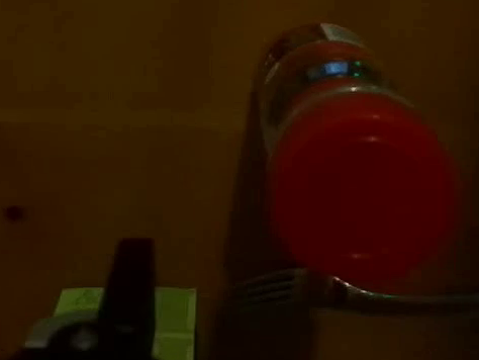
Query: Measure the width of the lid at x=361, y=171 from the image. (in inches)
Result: 2.0 in.
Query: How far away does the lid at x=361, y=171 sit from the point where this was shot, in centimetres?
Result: 20.2 cm.
